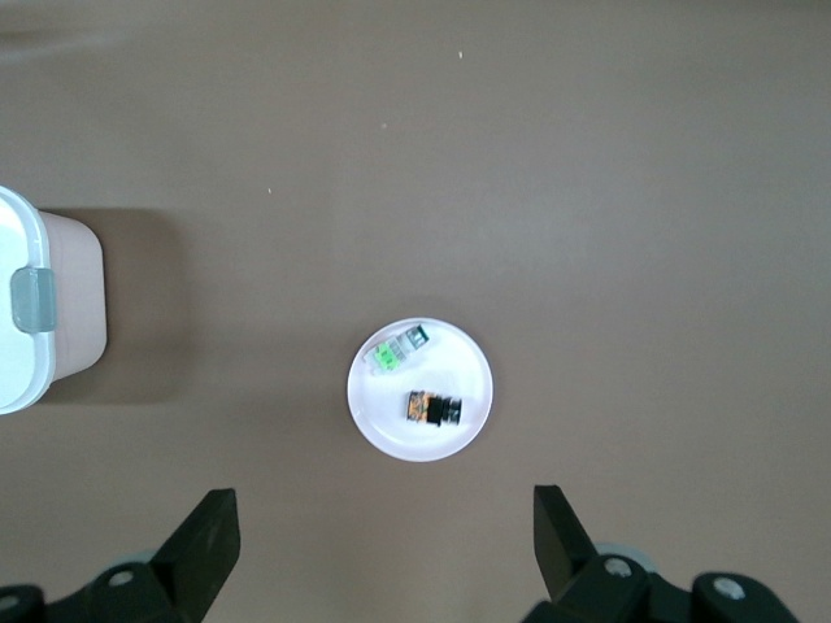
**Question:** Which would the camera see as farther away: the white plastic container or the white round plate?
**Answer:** white round plate

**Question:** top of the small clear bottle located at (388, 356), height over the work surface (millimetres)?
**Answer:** 29

